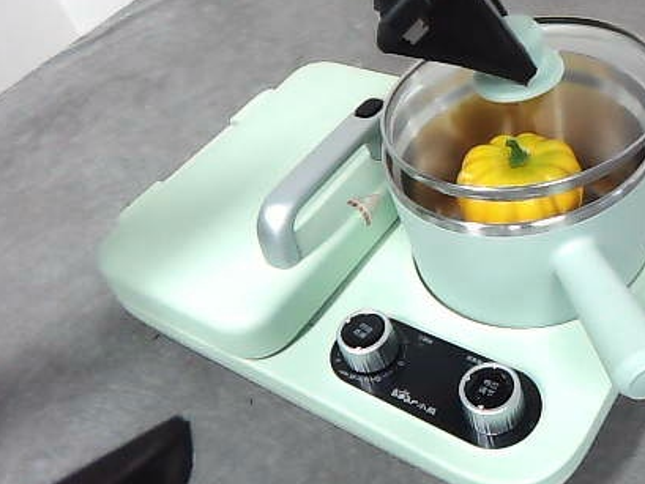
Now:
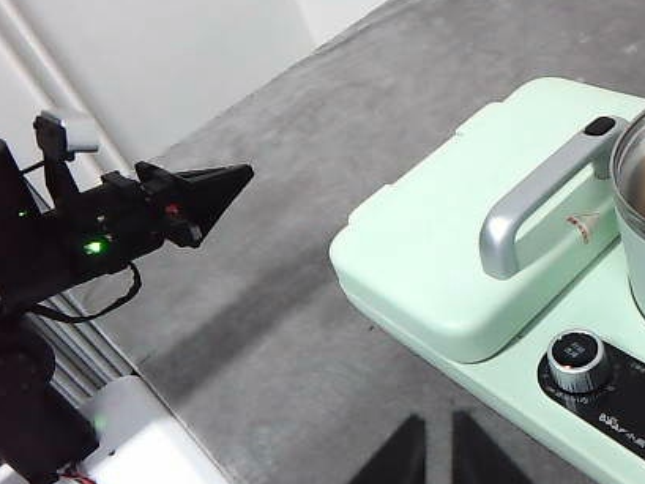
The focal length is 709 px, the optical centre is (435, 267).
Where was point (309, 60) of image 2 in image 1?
[66, 54]
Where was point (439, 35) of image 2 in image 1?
[210, 23]
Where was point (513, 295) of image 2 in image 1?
[298, 284]
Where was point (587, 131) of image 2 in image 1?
[357, 113]
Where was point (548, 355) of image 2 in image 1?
[338, 339]
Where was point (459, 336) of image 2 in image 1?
[246, 332]
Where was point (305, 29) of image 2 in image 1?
[64, 16]
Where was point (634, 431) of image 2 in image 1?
[424, 400]
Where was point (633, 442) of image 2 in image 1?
[424, 411]
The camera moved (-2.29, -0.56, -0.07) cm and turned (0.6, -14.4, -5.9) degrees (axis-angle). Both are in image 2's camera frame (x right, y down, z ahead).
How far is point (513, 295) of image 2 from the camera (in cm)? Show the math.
Match in image 1: (298, 284)
Lens distortion: small
Corrected for the turn = (298, 284) rotated by (-0.6, 14.4, 5.9) degrees = (476, 286)
Shift in x = 476 - 513 = -37 px
Pixels from centre = 476 - 435 = 41 px
Depth = (focal length * move right - pixels from centre * move ahead) / shift = (709 * (-2.29) - 41 * (-0.07)) / (-37) = (-1623.61 - (-2.87)) / (-37) = -1620.74 / (-37) = 43.8 cm
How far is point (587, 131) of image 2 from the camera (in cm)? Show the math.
Match in image 1: (357, 113)
Lens distortion: small
Corrected for the turn = (357, 113) rotated by (-0.6, 14.4, 5.9) degrees = (552, 122)
Shift in x = 552 - 587 = -35 px
Pixels from centre = 552 - 435 = 117 px
Depth = (focal length * move right - pixels from centre * move ahead) / shift = (709 * (-2.29) - 117 * (-0.07)) / (-35) = (-1623.61 - (-8.19)) / (-35) = -1615.42 / (-35) = 46.2 cm
